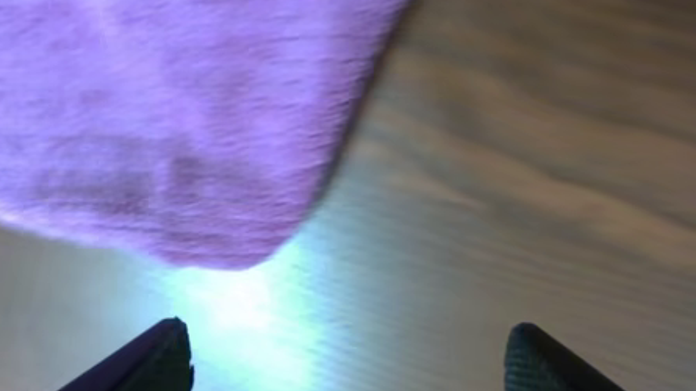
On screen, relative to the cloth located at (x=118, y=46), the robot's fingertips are lower.
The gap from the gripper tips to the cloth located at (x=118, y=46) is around 17.0 cm.
